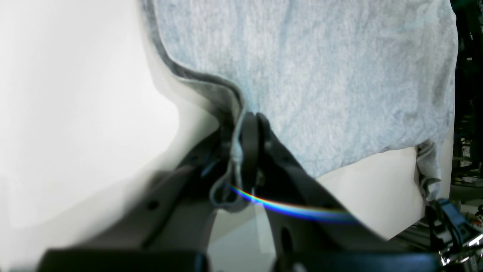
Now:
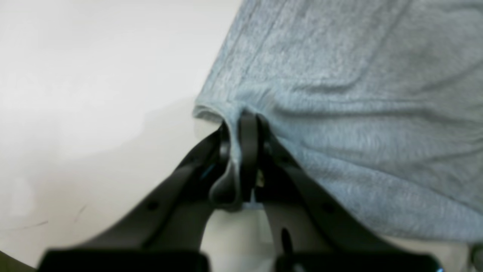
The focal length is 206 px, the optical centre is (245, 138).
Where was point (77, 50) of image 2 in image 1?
out of view
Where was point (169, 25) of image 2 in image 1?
out of view
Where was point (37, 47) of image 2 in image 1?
out of view
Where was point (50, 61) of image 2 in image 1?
out of view
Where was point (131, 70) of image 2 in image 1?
out of view
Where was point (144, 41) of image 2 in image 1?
out of view
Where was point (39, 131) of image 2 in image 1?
out of view
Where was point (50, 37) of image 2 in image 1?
out of view
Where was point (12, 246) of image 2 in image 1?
out of view
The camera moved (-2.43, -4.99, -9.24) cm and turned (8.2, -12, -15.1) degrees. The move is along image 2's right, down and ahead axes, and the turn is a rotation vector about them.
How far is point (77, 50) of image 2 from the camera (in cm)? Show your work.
In image 1: out of view, so can't triangulate
Estimated depth ≈ 12.1 cm
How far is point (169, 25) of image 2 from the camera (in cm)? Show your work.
In image 1: out of view, so can't triangulate
Estimated depth ≈ 13.7 cm
